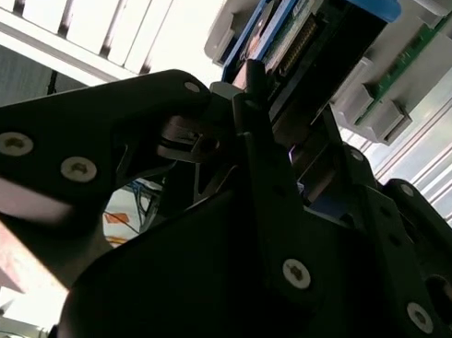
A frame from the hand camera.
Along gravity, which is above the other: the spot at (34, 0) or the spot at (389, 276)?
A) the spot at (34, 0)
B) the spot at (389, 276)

B

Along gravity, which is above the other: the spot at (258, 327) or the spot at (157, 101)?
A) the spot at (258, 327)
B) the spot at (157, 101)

A

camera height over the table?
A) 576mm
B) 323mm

B

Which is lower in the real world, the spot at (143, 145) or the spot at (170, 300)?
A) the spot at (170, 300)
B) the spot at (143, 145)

B

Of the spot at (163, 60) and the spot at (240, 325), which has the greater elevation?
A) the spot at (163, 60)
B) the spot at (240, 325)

B

